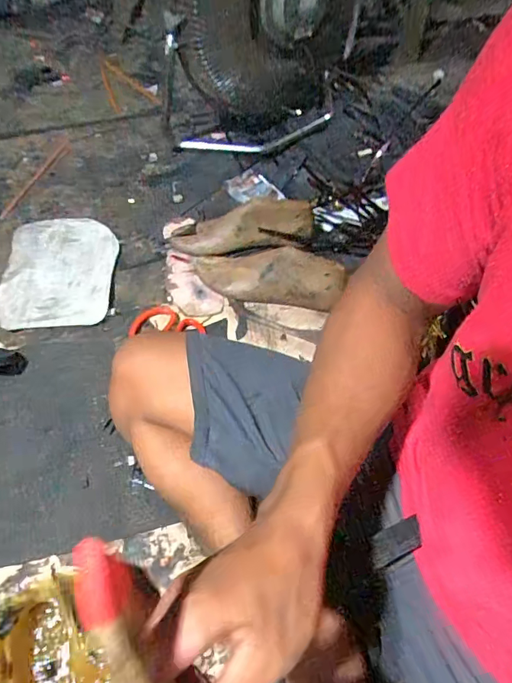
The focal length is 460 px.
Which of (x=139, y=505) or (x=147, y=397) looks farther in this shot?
(x=139, y=505)

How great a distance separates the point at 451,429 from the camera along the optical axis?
0.327 meters

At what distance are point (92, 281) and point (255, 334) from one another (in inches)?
11.18

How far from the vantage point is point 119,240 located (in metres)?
0.807

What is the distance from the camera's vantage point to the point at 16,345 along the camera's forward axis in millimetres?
673

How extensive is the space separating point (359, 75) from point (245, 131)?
275mm

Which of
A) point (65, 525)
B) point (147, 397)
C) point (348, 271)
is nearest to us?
point (147, 397)

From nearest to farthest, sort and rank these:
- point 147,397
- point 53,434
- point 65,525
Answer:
point 147,397 < point 65,525 < point 53,434

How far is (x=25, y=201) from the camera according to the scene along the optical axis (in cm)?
85.6

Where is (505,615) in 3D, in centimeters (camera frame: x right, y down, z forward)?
(17.4, 19.2, 32.5)

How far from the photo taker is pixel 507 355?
0.271 m

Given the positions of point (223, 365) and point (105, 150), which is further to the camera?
point (105, 150)

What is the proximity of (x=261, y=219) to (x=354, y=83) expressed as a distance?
497mm

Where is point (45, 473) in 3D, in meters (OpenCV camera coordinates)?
(-0.276, 0.173, 0.595)

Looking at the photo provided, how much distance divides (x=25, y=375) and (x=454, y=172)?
1.962ft

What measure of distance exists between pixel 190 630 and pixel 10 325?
0.600m

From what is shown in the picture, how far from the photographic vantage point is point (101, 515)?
0.557 m

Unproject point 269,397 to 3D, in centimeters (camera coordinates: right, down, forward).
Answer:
(1.4, 5.8, 47.9)

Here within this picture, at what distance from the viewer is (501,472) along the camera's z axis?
0.958ft

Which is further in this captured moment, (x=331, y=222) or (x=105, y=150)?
(x=105, y=150)

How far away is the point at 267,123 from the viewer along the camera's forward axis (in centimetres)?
112.9

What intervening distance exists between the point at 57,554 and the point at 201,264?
1.545 feet

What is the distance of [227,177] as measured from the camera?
970 mm
